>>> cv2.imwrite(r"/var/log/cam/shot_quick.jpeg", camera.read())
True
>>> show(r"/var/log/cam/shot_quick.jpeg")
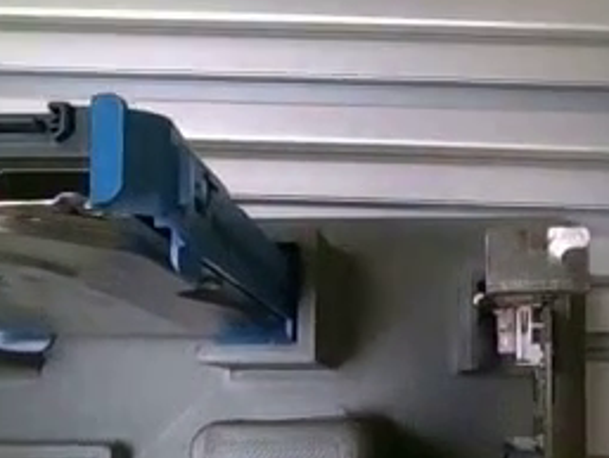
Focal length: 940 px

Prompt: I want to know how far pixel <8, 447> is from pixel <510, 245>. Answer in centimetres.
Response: 18.5

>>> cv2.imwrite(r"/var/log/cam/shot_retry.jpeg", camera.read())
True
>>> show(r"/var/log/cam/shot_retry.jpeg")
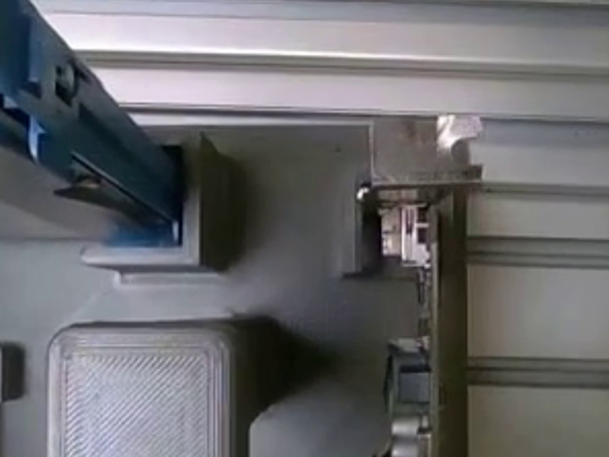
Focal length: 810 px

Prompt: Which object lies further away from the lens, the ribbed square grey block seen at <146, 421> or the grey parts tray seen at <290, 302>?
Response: grey parts tray

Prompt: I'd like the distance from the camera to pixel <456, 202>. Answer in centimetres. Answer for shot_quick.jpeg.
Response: 30.1

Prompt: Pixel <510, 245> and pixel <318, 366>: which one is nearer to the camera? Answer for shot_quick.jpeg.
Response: pixel <510, 245>

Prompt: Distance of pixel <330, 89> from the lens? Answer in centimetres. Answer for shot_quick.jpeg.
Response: 31.5

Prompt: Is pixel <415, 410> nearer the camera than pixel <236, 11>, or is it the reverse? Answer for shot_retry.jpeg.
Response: pixel <415, 410>

